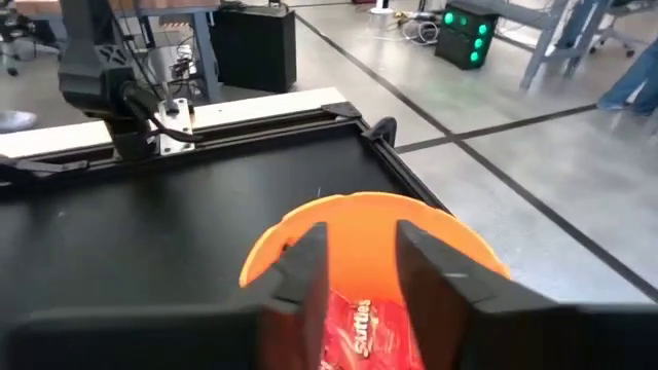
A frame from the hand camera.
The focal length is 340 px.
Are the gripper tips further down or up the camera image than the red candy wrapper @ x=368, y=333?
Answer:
up
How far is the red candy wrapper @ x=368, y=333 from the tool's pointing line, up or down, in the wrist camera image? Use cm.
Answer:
down 16.1 centimeters
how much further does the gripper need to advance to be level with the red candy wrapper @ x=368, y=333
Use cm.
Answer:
12.1 centimeters
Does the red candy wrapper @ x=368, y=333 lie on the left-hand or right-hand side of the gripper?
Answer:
right
